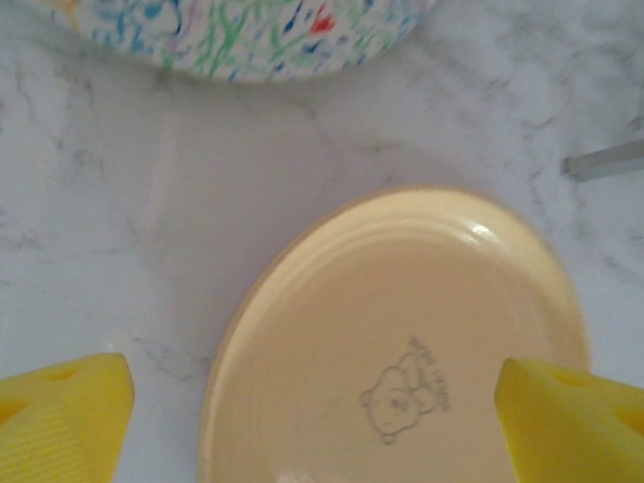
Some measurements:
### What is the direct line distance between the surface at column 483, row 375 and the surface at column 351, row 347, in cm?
Straight line: 7.8 cm.

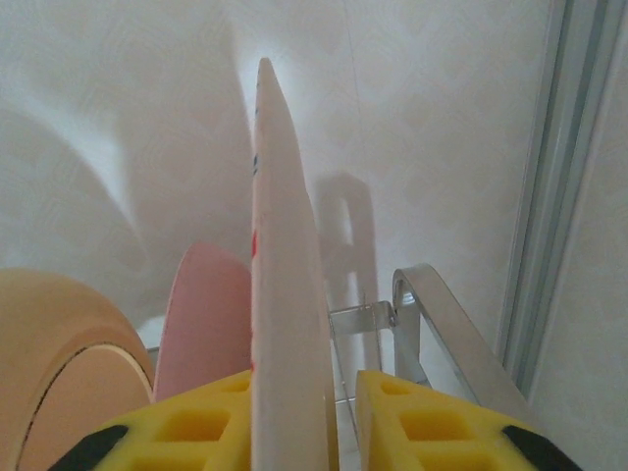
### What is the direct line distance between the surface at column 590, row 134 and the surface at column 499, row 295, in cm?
Straight line: 20.1 cm.

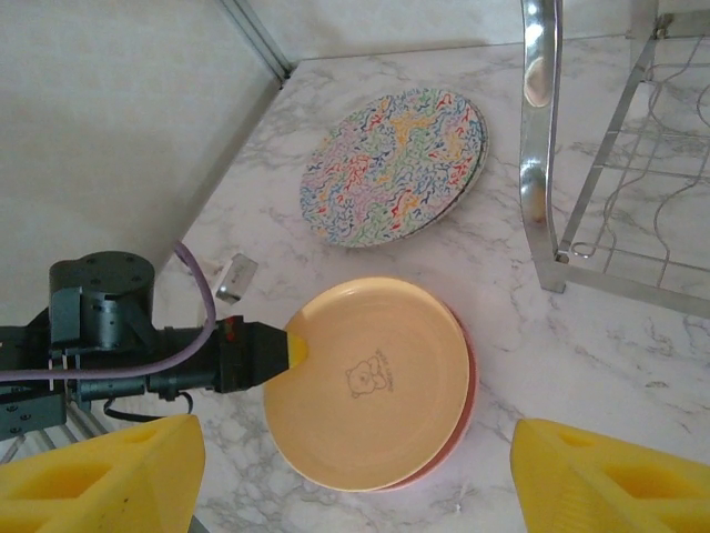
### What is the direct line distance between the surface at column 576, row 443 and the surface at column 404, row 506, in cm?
Straight line: 34.7 cm.

